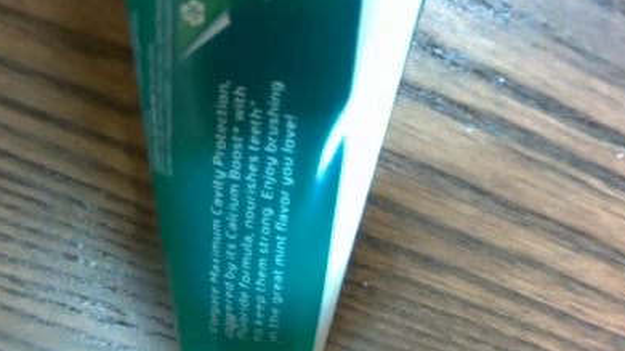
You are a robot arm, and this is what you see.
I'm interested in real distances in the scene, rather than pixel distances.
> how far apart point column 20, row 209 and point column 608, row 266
around 9.1 centimeters
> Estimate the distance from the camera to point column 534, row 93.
around 7.3 centimeters
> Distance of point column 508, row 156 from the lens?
around 7.7 centimeters
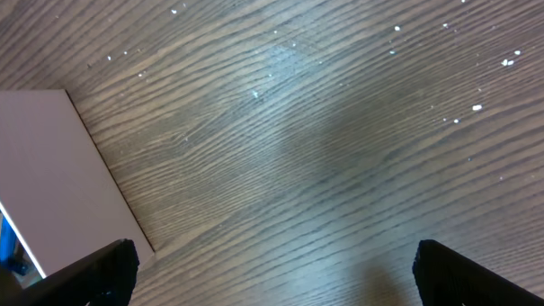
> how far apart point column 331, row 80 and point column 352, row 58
around 2.4 centimeters
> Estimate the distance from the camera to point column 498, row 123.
around 22.9 centimeters
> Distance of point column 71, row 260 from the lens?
around 22.0 centimeters
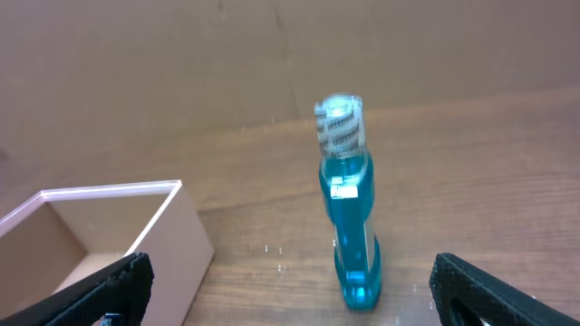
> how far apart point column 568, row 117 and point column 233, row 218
around 50.5 centimeters
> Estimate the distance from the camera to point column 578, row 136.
around 38.6 centimeters
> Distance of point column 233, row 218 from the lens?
around 38.7 centimeters
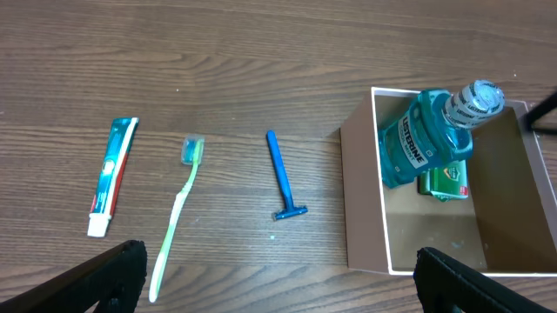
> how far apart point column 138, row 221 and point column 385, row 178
around 29.3 centimeters
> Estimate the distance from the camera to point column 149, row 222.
around 32.1 centimeters
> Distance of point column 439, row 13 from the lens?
around 49.0 centimeters
